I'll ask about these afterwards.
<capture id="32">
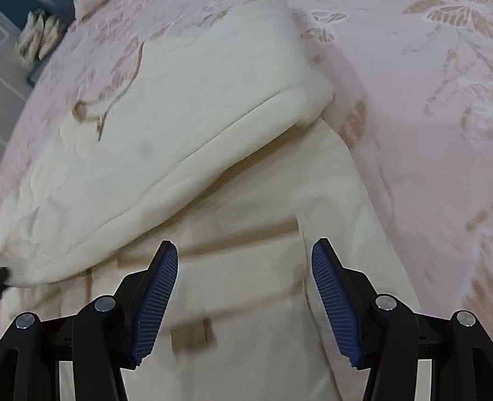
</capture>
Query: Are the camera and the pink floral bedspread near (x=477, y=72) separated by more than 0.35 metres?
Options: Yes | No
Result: No
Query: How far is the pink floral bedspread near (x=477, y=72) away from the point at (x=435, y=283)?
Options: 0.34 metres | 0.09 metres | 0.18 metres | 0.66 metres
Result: 0.18 metres
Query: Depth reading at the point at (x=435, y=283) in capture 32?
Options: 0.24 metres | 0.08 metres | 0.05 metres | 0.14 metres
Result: 0.14 metres
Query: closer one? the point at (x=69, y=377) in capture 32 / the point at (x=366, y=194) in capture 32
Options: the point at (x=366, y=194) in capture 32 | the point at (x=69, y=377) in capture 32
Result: the point at (x=366, y=194) in capture 32
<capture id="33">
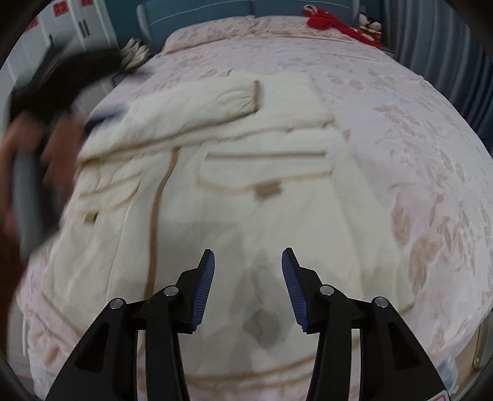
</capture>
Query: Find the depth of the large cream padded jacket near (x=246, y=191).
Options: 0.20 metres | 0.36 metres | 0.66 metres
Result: 0.20 metres
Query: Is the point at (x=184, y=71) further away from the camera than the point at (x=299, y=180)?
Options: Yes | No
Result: Yes
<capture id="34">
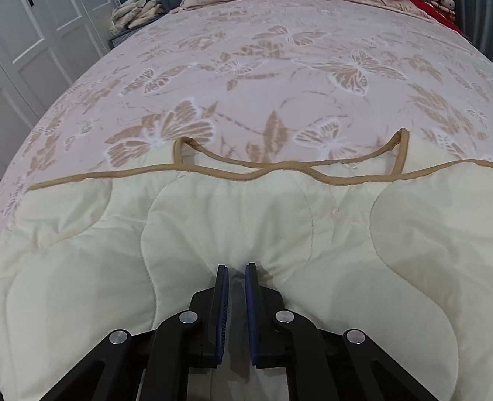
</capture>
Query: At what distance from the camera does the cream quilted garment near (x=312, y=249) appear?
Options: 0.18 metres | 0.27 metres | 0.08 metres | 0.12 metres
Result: 0.12 metres
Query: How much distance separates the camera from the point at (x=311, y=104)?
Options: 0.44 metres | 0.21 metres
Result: 0.21 metres
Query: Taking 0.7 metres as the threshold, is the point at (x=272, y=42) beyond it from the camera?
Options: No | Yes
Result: No
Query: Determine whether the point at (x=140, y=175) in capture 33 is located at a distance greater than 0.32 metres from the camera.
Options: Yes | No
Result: No
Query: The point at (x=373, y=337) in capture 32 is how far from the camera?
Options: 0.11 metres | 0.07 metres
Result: 0.07 metres
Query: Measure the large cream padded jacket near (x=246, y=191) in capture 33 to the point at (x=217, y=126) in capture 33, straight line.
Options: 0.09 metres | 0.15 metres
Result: 0.15 metres
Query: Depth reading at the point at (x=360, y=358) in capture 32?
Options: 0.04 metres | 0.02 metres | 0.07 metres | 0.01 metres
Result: 0.07 metres
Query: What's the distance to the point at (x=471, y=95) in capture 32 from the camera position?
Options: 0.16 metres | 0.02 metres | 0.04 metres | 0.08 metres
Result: 0.16 metres
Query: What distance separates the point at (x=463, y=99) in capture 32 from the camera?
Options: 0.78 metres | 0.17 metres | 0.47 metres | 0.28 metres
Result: 0.17 metres
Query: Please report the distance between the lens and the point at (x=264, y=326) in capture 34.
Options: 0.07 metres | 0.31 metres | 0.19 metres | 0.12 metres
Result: 0.07 metres
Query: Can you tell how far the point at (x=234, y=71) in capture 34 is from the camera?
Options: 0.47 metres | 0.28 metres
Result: 0.28 metres
